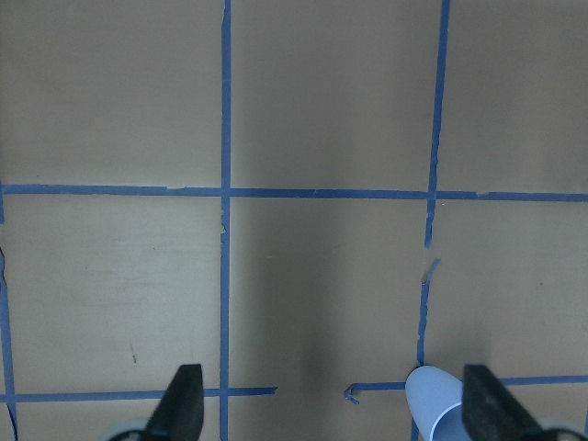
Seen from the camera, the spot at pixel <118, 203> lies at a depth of 46.8 cm.
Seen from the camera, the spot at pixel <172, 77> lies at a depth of 45.7 cm.
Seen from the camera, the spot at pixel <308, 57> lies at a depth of 46.9 cm.
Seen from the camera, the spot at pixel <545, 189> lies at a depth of 52.0 cm.
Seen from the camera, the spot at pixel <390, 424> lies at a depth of 53.9 cm.
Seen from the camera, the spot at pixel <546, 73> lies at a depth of 50.1 cm.
